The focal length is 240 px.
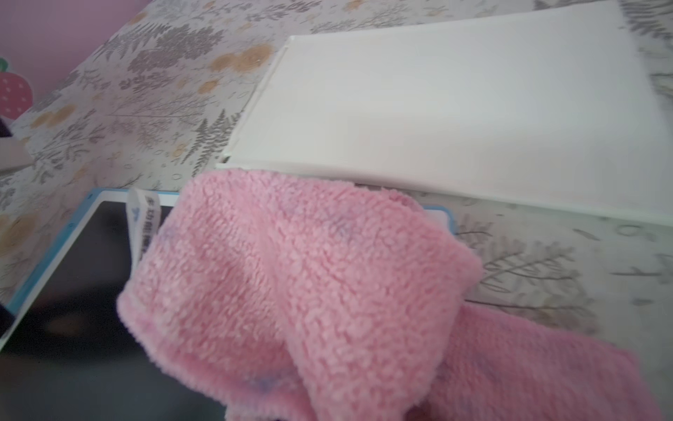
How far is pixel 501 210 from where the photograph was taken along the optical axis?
0.351ft

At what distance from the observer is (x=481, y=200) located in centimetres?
10.9

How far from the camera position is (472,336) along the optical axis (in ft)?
0.263

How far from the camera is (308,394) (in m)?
0.060

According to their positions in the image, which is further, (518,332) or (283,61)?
(283,61)

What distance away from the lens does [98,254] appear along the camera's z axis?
0.482 feet

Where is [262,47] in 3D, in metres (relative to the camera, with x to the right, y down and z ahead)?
(-0.074, -0.158, 0.249)

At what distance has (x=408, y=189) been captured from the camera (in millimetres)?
120

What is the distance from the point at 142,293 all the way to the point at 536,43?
0.224 metres

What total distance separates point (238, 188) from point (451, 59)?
0.497 ft

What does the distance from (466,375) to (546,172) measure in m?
0.094

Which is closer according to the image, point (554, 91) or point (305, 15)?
point (554, 91)

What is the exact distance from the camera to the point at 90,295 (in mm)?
134

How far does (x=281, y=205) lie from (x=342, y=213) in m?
0.021

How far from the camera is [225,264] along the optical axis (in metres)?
0.081

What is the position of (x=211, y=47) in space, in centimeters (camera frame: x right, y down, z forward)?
(-14.2, -17.7, 27.8)

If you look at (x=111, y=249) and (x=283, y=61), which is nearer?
(x=111, y=249)

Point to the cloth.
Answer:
(310, 292)
